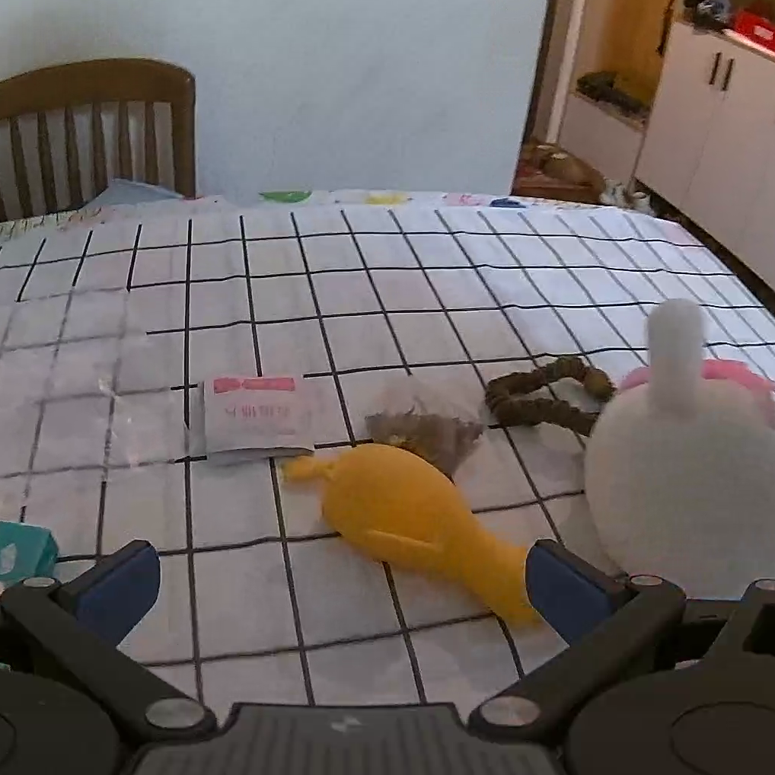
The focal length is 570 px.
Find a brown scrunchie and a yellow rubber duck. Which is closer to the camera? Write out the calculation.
Brown scrunchie: pixel (503, 391), depth ~ 28.3 cm
Yellow rubber duck: pixel (389, 501), depth ~ 20.3 cm
Depths: 20.3 < 28.3
Closer to the camera: yellow rubber duck
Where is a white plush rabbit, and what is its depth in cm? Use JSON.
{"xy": [706, 477], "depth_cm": 17.0}
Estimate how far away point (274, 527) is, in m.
0.229
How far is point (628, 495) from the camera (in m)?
0.196
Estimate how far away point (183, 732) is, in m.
0.055
